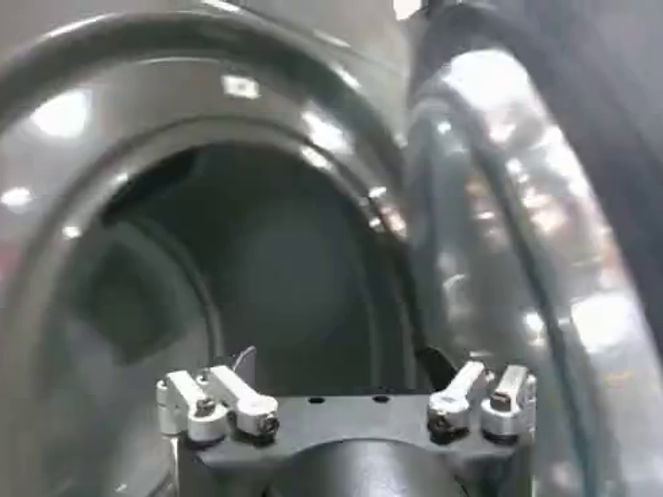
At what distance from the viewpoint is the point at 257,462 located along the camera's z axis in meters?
0.125

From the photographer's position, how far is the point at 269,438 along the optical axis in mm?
135

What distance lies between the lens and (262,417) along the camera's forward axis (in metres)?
0.134

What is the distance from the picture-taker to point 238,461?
0.412ft

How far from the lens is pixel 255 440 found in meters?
0.135

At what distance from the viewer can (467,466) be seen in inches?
5.08
